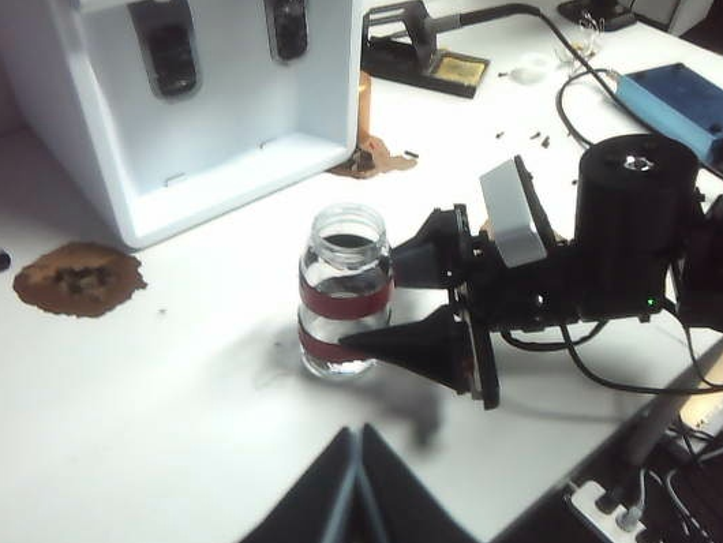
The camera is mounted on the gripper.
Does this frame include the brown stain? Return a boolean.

True

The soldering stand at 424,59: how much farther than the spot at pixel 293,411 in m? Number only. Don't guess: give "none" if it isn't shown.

0.335

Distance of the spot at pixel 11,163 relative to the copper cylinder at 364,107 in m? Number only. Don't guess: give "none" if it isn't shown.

0.363

